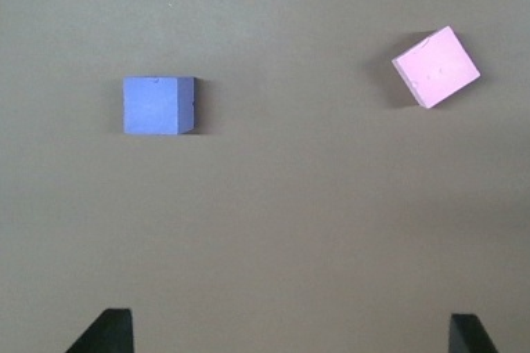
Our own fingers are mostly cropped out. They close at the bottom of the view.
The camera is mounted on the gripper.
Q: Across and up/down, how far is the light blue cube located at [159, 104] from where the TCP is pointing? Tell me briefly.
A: Shift it 16.5 cm left and 6.3 cm up.
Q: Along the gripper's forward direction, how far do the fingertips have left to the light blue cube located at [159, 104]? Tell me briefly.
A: Around 40.9 cm to go.
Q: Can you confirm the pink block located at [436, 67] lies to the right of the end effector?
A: Yes
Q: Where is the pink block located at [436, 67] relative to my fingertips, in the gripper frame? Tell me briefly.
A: It's 12.1 cm right, 10.1 cm up and 38.2 cm forward.
